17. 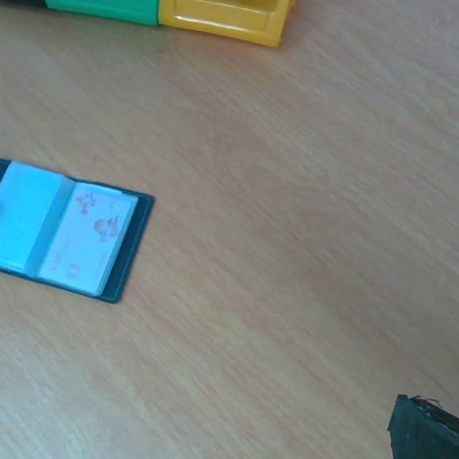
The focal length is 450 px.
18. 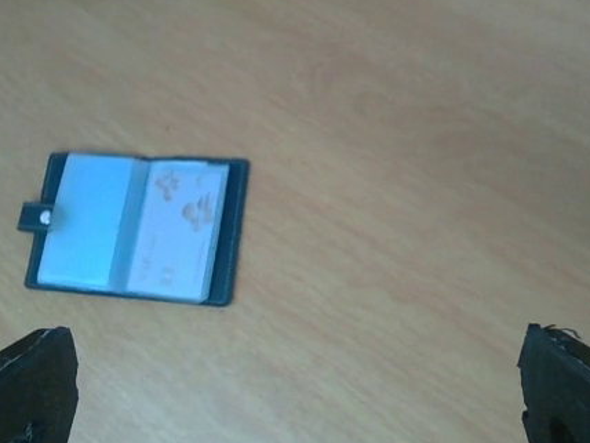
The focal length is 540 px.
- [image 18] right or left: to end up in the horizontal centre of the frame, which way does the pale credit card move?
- Right.
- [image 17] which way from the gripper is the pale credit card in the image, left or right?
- Left.
